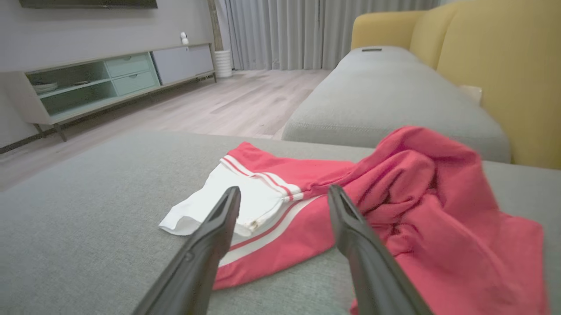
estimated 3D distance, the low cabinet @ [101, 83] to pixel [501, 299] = 2.5 m
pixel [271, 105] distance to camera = 1.9 m
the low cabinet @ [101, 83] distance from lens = 1.8 m
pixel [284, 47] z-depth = 3.5 m
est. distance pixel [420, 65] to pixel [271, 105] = 1.1 m
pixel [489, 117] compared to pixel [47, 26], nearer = Pixel [489, 117]
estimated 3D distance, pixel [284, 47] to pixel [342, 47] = 0.9 m
